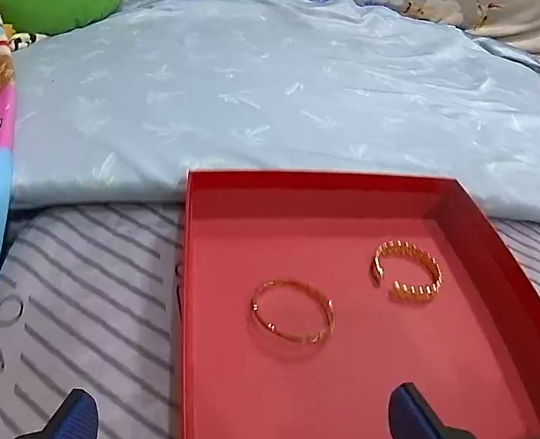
Question: Tell me how far into the scene pixel (141, 342) sits, measured from the camera.
Answer: 25.0cm from the camera.

Question: Pixel (201, 73) from pixel (141, 342), distance?
Answer: About 38.6cm, straight-line.

Question: How far is pixel (525, 117) from where the picture was taken?
Answer: Pixel (525, 117) sits about 59.6cm away.

Question: Find the depth of pixel (218, 33).
Answer: It's 70.0cm away.

